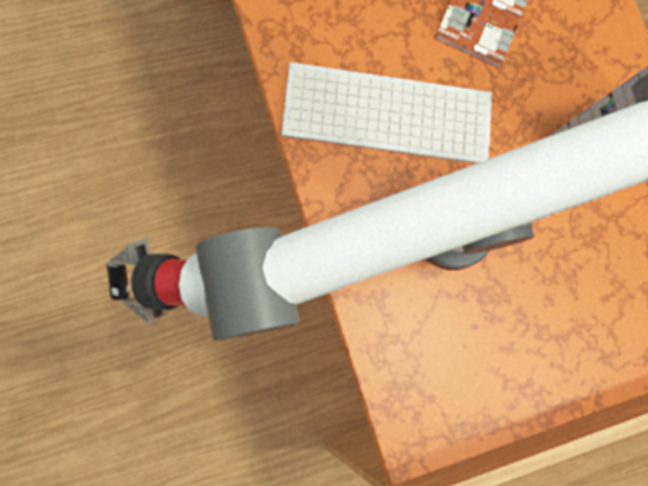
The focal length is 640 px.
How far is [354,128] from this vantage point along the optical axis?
1.099 metres

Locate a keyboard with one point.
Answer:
[386, 114]

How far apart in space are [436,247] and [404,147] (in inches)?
17.96

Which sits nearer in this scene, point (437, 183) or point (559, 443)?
point (437, 183)

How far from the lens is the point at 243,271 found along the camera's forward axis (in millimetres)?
682

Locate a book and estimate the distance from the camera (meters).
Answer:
[484,9], 1.179 meters

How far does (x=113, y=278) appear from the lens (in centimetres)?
83.9

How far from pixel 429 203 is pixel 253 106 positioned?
1.204m

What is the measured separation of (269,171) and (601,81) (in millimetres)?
861

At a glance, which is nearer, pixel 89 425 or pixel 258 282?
pixel 258 282

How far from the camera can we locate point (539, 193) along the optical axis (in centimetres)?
65.7

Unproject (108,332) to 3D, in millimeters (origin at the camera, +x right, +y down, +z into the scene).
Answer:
(-549, 228, 1611)

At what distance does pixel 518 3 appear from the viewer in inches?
46.89

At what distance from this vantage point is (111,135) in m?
1.709

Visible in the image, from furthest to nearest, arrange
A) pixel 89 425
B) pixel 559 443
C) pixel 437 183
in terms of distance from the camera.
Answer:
pixel 89 425 > pixel 559 443 > pixel 437 183

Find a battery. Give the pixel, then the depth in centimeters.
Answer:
(117, 281), 84.1 centimeters

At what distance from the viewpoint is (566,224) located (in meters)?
1.140

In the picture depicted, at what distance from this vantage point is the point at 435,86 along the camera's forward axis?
113.6 cm

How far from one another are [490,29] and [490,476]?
2.491 feet

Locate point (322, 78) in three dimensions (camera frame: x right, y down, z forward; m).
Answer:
(-0.003, -0.279, 1.104)
